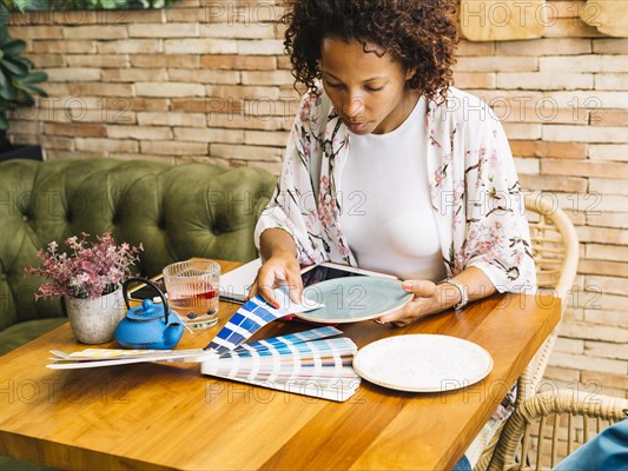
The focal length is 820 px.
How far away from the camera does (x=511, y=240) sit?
1.76 meters

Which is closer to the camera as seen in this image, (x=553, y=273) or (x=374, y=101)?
(x=374, y=101)

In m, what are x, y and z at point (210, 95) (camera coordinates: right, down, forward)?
(-0.37, -0.50, 2.92)

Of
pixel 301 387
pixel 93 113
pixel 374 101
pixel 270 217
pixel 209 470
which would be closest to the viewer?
pixel 209 470

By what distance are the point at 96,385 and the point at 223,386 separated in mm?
224

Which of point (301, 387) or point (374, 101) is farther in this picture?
point (374, 101)

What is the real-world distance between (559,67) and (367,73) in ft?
3.22

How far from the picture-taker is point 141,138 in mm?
3085

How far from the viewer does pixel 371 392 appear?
135cm

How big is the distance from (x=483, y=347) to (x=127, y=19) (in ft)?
6.61

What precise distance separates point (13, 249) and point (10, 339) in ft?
1.03

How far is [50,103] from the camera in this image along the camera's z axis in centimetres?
320

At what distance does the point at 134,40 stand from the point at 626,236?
181 centimetres

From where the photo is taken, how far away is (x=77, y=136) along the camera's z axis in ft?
10.5

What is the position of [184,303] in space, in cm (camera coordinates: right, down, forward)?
(-27, 14, 169)

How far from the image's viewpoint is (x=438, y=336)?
1.52 meters

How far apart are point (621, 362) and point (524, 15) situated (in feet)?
3.60

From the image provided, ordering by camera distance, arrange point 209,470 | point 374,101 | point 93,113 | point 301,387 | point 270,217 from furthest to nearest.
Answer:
point 93,113 > point 270,217 > point 374,101 > point 301,387 > point 209,470

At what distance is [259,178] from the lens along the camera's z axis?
8.63ft

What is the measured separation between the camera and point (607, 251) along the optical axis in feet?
8.09

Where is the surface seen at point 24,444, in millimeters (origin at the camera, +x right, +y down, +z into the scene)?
(-452, 326, 1282)

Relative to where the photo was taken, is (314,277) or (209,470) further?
(314,277)

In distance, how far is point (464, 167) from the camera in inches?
70.4
